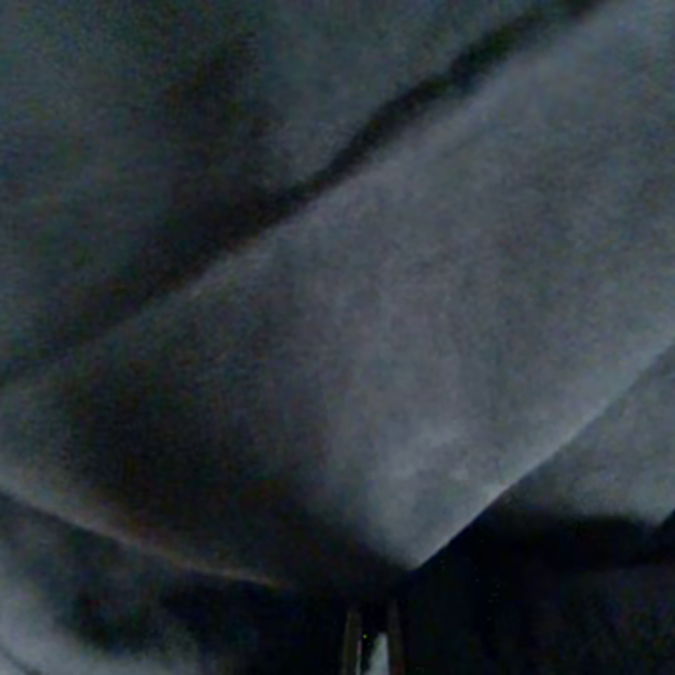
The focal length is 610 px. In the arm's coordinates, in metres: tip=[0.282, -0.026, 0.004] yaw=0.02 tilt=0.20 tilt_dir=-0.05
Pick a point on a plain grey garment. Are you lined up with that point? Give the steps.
Plain grey garment: at (276, 289)
Going straight down, the gripper lands at: (373, 552)
Offset right in the image ≈ -0.012 m
Offset up in the image ≈ 0.041 m
Image right, in the arm's axes = (cos(yaw), sin(yaw)) = (cos(0.02), sin(0.02)) = (1.000, 0.020)
Image up, in the arm's axes = (-sin(yaw), cos(yaw)) = (-0.020, 1.000)
Move = offset right × image right + offset up × image up = -0.012 × (1.000, 0.020) + 0.041 × (-0.020, 1.000) = (-0.013, 0.041) m
Goal = tip + move = (0.282, -0.026) + (-0.013, 0.041) = (0.269, 0.015) m
Length of the move = √((-0.013)² + 0.041²) = 0.043 m
Lined up (within 0.02 m)? 0.043 ≥ 0.02, so no
